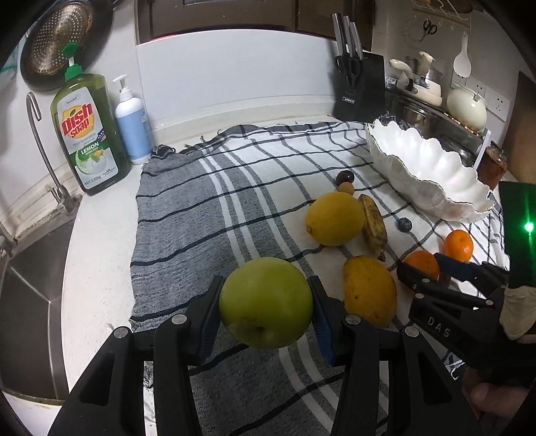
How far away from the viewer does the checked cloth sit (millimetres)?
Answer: 245
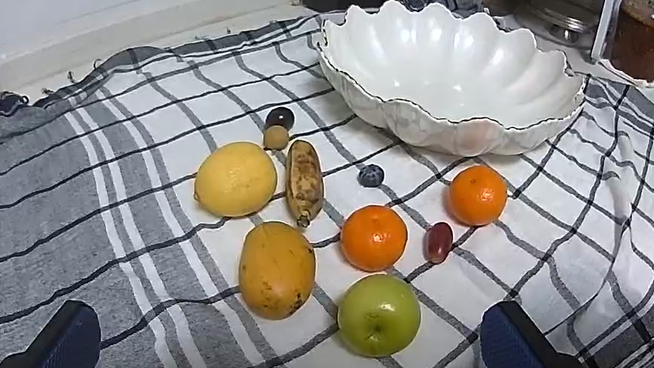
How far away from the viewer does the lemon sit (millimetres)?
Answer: 328
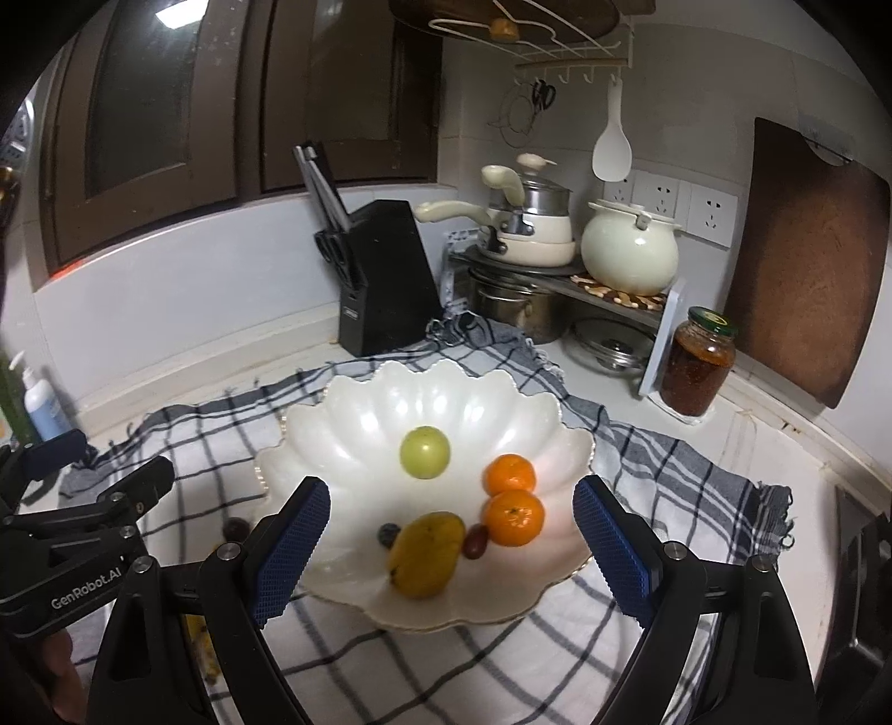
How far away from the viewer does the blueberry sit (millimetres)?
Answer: 251
